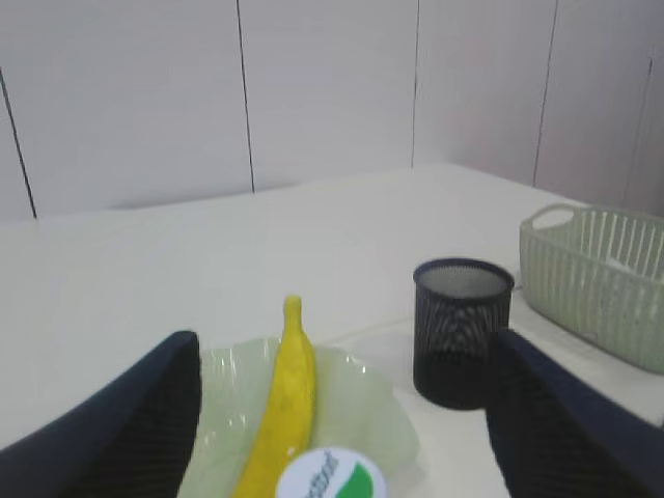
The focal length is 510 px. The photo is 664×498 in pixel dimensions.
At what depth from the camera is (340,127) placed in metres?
1.120

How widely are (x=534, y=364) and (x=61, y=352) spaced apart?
0.550m

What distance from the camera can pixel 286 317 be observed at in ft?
1.359

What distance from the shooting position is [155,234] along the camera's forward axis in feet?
2.766

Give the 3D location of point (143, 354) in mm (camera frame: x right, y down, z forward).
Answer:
(-195, 126, 528)

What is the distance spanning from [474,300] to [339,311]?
230mm

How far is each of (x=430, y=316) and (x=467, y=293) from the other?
6.3cm

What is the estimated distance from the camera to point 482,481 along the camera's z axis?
1.217ft

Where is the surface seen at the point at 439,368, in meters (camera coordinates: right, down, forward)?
(0.091, 0.116, 0.436)

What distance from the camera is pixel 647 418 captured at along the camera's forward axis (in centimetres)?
42.4

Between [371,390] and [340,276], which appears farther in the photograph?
[340,276]

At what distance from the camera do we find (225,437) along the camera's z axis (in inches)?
15.94

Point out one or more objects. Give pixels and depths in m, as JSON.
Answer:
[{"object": "cap", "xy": [330, 475], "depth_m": 0.148}]

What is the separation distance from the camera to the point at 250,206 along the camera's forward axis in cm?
97.4

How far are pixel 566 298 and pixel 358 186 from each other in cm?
61.4

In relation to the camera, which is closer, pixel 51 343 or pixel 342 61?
pixel 51 343

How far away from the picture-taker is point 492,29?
3.939 feet
